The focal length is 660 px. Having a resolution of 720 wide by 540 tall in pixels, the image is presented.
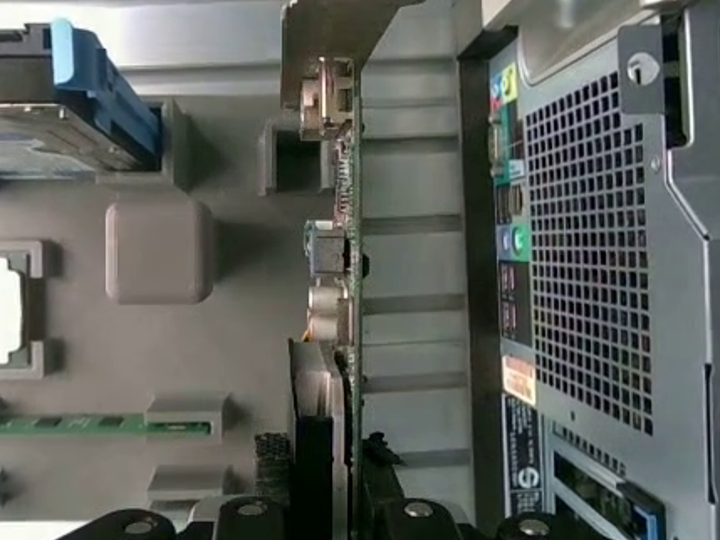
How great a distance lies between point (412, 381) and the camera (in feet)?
1.11

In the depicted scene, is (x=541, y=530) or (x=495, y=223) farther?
(x=495, y=223)

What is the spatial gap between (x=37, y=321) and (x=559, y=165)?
0.24 metres

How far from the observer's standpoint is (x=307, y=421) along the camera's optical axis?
0.14 metres

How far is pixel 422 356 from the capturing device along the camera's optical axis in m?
0.34

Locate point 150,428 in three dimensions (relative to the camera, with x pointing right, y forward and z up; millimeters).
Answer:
(-95, 293, -72)

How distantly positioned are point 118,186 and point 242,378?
0.11 metres

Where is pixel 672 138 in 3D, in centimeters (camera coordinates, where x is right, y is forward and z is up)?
(8.5, 19.0, 3.6)

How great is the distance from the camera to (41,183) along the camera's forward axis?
0.988ft

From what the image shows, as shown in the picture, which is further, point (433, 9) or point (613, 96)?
point (433, 9)

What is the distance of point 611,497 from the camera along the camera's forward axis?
0.23 m

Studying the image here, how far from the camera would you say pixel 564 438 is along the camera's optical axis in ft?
1.02

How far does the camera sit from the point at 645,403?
0.678ft

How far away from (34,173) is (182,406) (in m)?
0.12

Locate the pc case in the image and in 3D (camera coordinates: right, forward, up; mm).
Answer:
[596, 269], at (80, 235, 0)

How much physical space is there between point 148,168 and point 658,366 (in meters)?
0.21

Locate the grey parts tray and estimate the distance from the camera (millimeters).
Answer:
(245, 353), 322 millimeters

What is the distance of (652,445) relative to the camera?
0.20 meters

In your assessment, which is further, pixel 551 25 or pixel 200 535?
pixel 551 25

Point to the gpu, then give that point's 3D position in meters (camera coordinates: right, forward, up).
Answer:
(331, 353), at (-0.007, 0.152, -0.019)
